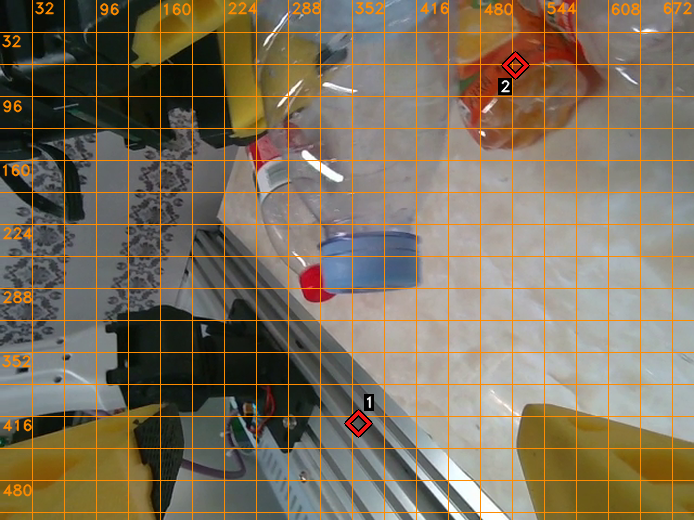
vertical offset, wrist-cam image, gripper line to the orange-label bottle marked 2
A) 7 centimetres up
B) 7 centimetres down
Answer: A) 7 centimetres up
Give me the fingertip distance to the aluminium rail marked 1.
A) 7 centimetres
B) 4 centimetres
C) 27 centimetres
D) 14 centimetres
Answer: C) 27 centimetres
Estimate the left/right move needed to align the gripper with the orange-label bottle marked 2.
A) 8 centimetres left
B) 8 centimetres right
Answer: B) 8 centimetres right
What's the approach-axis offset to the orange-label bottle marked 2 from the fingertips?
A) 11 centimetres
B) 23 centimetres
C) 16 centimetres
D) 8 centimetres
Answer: C) 16 centimetres
